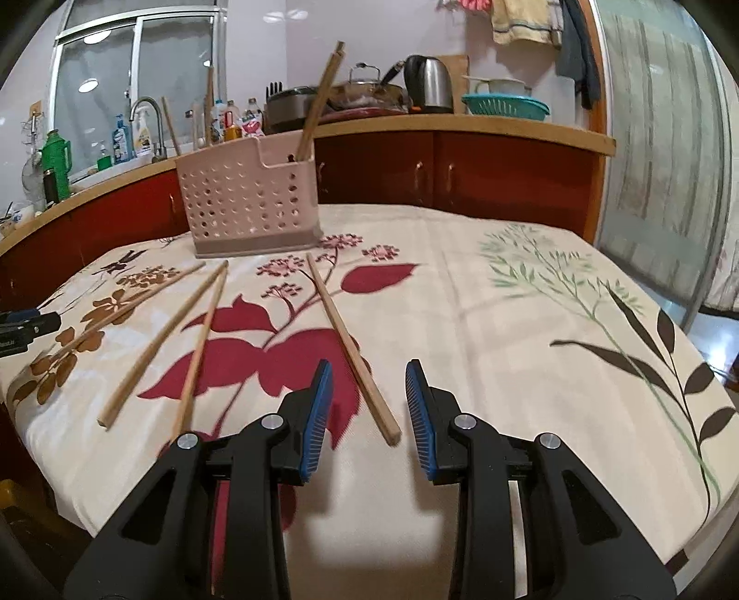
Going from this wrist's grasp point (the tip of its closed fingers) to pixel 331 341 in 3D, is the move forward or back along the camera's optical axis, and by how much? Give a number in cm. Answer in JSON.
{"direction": "forward", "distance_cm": 5.7}

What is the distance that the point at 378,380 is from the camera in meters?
0.156

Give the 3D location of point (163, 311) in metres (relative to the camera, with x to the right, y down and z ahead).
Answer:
(-0.206, 0.014, 0.230)

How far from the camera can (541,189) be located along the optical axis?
0.495 meters

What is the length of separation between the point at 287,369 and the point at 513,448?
13.4 centimetres

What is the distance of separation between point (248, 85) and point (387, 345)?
5.985 feet

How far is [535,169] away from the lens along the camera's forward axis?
0.483 m

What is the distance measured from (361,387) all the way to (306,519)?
0.078 meters

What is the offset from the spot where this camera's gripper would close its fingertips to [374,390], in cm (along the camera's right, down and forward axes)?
(0.1, 1.1, 1.2)

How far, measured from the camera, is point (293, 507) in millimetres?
93

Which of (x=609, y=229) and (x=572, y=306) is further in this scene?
(x=609, y=229)

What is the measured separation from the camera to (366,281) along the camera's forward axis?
258 millimetres

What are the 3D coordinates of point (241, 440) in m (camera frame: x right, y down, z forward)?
(-0.037, 0.041, 0.068)

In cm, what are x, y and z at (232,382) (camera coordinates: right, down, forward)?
(-8.5, 5.3, 15.6)

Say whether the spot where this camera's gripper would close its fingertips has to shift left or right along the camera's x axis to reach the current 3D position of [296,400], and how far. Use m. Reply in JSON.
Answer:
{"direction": "left", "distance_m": 0.027}

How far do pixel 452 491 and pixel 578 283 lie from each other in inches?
9.86

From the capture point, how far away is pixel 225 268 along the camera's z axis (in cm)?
30.0

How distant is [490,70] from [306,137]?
106.7 cm

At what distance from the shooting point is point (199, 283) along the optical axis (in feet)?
0.914

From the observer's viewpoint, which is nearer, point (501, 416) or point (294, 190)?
point (501, 416)

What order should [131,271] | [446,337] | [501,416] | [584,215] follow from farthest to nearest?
[584,215] > [131,271] > [446,337] > [501,416]

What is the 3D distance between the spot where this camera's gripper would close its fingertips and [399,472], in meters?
0.047

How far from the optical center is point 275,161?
1.082 feet

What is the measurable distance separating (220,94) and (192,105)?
18.2 cm

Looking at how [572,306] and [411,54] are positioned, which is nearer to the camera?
[572,306]

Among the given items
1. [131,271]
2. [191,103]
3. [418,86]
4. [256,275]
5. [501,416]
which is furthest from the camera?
[191,103]

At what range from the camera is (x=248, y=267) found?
0.996ft
